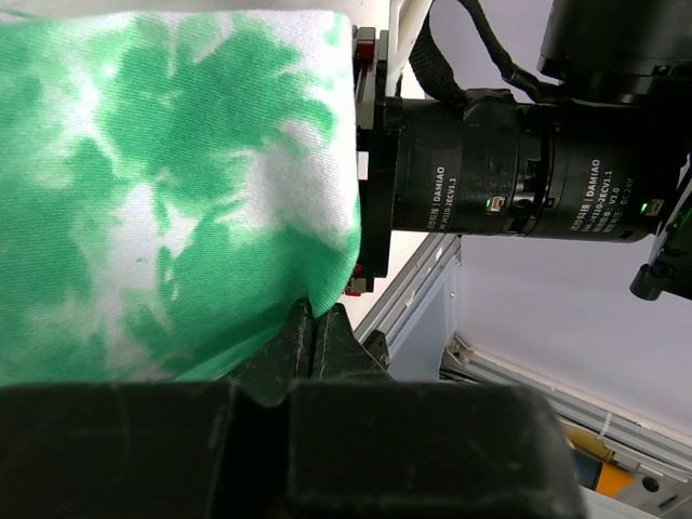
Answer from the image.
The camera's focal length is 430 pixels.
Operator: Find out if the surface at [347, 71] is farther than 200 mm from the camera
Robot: No.
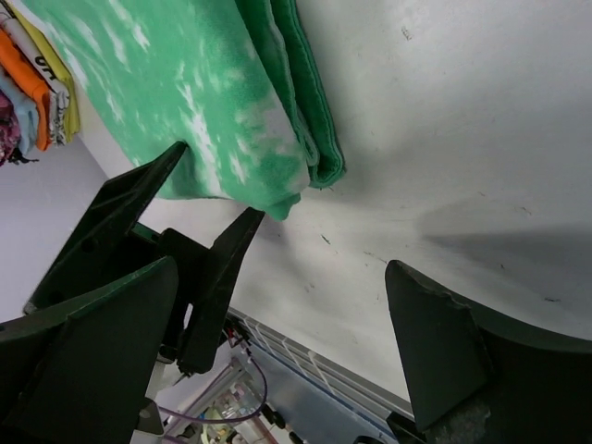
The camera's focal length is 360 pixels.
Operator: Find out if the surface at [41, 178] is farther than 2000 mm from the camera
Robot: No.
